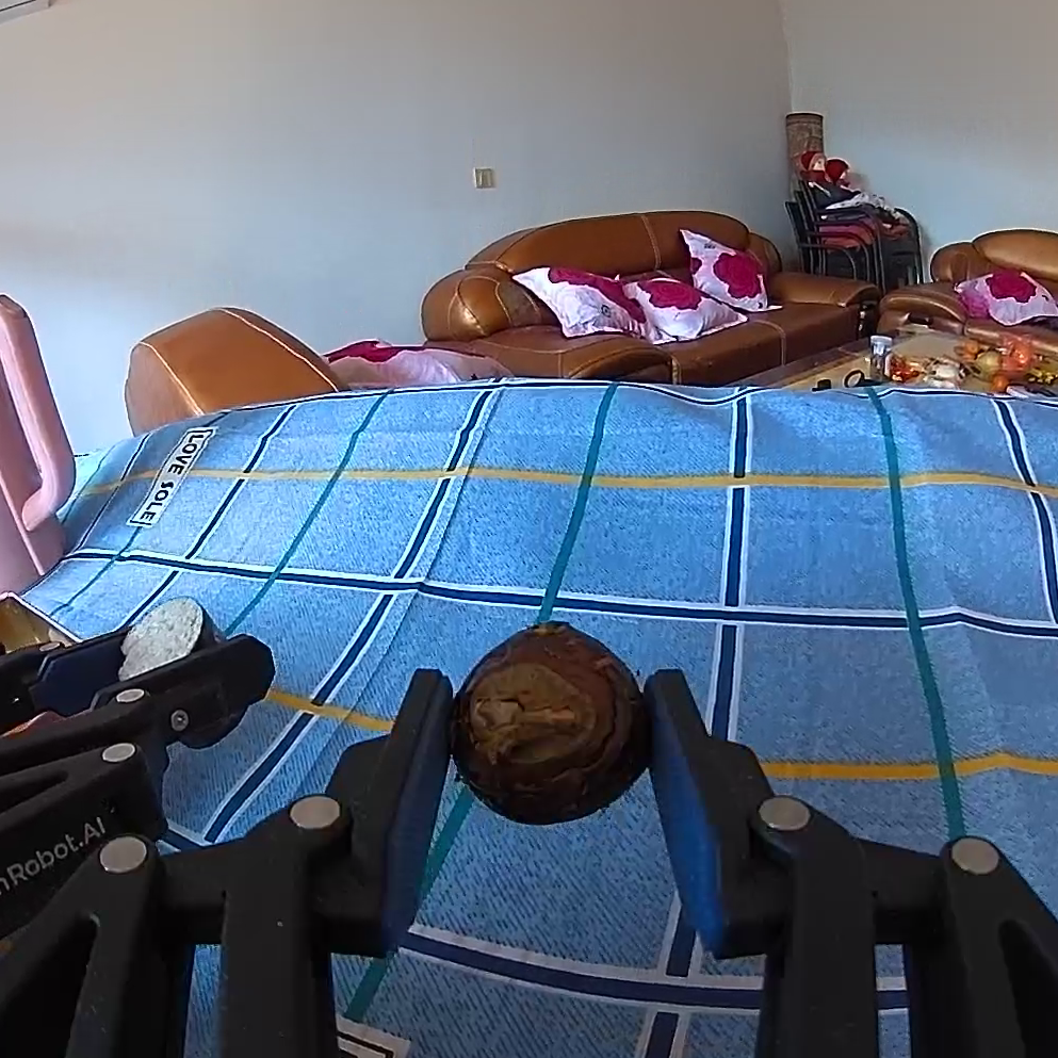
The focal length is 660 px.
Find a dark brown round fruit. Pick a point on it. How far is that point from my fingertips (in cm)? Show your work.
Where the fingertips would meet: pixel (547, 698), depth ≈ 12.9 cm
Dark brown round fruit: pixel (549, 719), depth ≈ 10.7 cm
Ahead = object depth - fingertip depth = 10.7 - 12.9 = -2.2 cm
Right of the fingertips ≈ 0.0 cm
Down from the fingertips ≈ -0.3 cm
Total distance = sqrt(ahead^2 + right^2 + down^2) = sqrt((-2.2)^2 + 0.0^2 + (-0.3)^2) = 2.2 cm
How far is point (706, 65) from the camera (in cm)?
306.8
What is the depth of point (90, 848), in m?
0.080
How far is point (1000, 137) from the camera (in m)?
2.596
